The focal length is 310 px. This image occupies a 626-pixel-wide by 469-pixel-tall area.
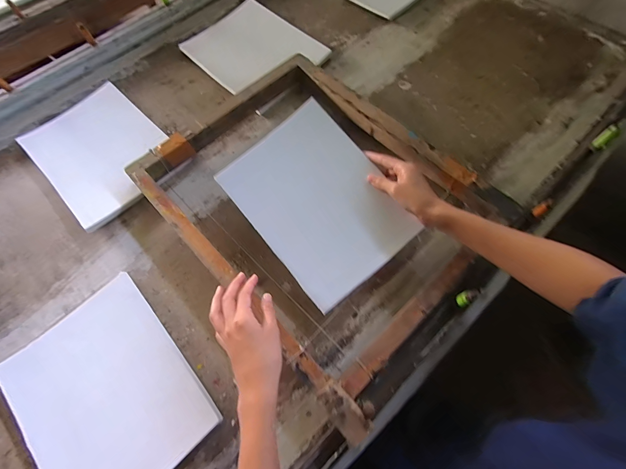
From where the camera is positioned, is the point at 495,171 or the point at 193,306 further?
the point at 495,171

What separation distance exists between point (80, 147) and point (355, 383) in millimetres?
619

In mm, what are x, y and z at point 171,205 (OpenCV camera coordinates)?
(-226, -46, 500)

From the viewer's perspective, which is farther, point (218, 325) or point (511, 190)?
point (511, 190)

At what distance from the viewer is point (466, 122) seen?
59.3 centimetres

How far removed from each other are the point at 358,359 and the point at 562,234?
1.44 metres

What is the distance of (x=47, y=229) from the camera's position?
543mm

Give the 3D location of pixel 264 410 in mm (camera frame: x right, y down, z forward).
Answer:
(-49, 175, 310)

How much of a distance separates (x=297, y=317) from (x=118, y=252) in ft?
1.05

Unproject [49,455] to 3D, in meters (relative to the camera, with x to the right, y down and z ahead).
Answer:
(-0.330, 0.276, 0.392)

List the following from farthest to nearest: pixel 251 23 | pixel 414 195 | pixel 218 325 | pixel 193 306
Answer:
1. pixel 251 23
2. pixel 193 306
3. pixel 414 195
4. pixel 218 325

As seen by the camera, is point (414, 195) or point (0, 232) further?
point (0, 232)

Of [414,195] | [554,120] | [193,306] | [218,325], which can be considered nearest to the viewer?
[218,325]

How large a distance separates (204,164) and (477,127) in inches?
20.27

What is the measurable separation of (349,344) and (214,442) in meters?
0.22

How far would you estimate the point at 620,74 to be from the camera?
24.24 inches

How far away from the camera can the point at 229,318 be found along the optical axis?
1.219ft

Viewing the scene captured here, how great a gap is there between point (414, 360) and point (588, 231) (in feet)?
4.55

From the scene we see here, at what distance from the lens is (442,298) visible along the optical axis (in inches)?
16.74

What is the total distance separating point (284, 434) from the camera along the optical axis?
409mm

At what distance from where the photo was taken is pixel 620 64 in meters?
0.64

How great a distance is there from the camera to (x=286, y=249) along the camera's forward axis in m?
0.46

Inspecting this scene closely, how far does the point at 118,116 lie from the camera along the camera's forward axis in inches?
24.32
